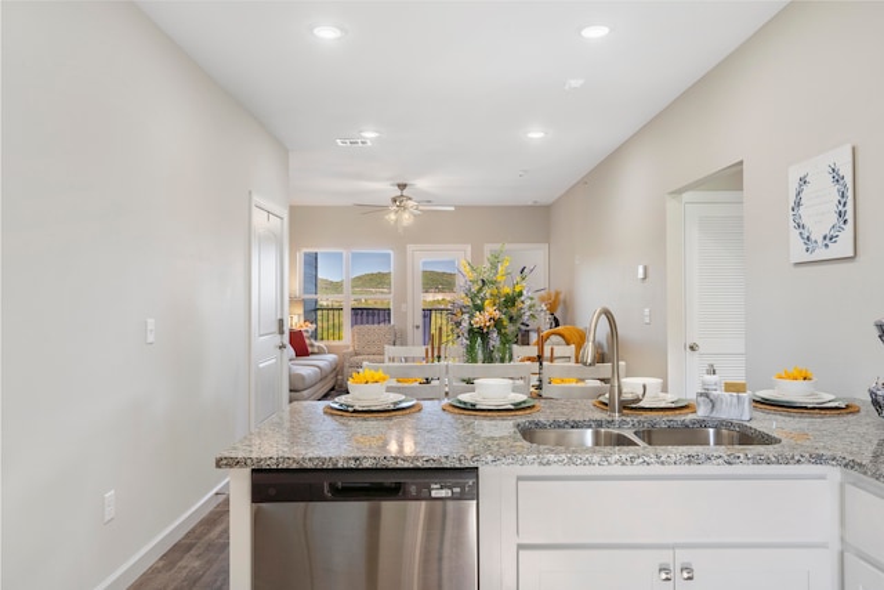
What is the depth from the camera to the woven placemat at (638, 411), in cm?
201.8
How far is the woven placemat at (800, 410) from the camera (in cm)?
210.0
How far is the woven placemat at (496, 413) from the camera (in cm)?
200.2
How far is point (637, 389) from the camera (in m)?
2.133
